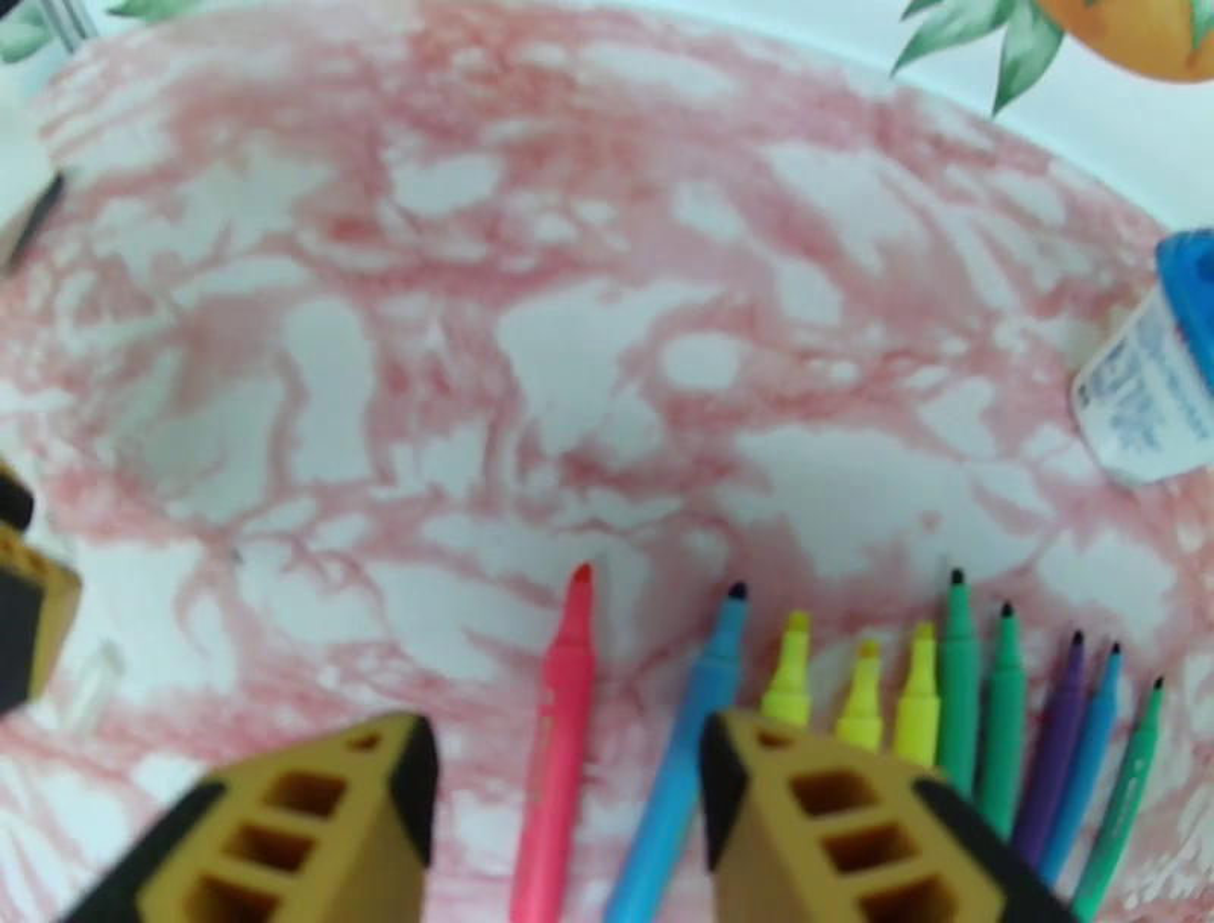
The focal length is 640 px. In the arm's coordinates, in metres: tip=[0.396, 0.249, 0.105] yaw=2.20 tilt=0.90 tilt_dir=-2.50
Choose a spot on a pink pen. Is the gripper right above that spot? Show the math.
Pink pen: at (559, 729)
Spot straight below the gripper: (587, 730)
Error right in the image ≈ -0.008 m
Error up in the image ≈ 0.001 m
Image right, in the arm's axes = (cos(yaw), sin(yaw)) = (cos(2.20), sin(2.20)) = (-0.589, 0.808)
Image up, in the arm's axes = (-sin(yaw), cos(yaw)) = (-0.808, -0.589)
Move = error right * image right + error up * image up = -0.008 * (-0.589, 0.808) + 0.001 * (-0.808, -0.589) = (0.004, -0.007) m
Goal = tip + move = (0.396, 0.249) + (0.004, -0.007) = (0.400, 0.242) m
Distance to move = sqrt(0.004^2 + (-0.007)^2) = 0.008 m
Lined up (within 0.02 m)? 0.008 < 0.02, so yes
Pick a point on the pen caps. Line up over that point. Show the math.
Pen caps: at (574, 601)
Spot straight below the gripper: (587, 730)
Error right in the image ≈ -0.004 m
Error up in the image ≈ 0.041 m
Image right, in the arm's axes = (cos(yaw), sin(yaw)) = (cos(2.20), sin(2.20)) = (-0.589, 0.808)
Image up, in the arm's axes = (-sin(yaw), cos(yaw)) = (-0.808, -0.589)
Move = error right * image right + error up * image up = -0.004 * (-0.589, 0.808) + 0.041 * (-0.808, -0.589) = (-0.031, -0.027) m
Goal = tip + move = (0.396, 0.249) + (-0.031, -0.027) = (0.365, 0.222) m
Distance to move = sqrt((-0.031)^2 + (-0.027)^2) = 0.041 m
Lined up before moving (within 0.02 m)? 0.041 >= 0.02, so no
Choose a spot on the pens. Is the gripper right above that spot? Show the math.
Pens: at (911, 699)
Spot straight below the gripper: (587, 730)
Error right in the image ≈ 0.106 m
Error up in the image ≈ 0.000 m
Image right, in the arm's axes = (cos(yaw), sin(yaw)) = (cos(2.20), sin(2.20)) = (-0.589, 0.808)
Image up, in the arm's axes = (-sin(yaw), cos(yaw)) = (-0.808, -0.589)
Move = error right * image right + error up * image up = 0.106 * (-0.589, 0.808) + 0.000 * (-0.808, -0.589) = (-0.062, 0.086) m
Goal = tip + move = (0.396, 0.249) + (-0.062, 0.086) = (0.334, 0.335) m
Distance to move = sqrt((-0.062)^2 + 0.086^2) = 0.106 m
Lined up (within 0.02 m)? 0.106 >= 0.02, so no
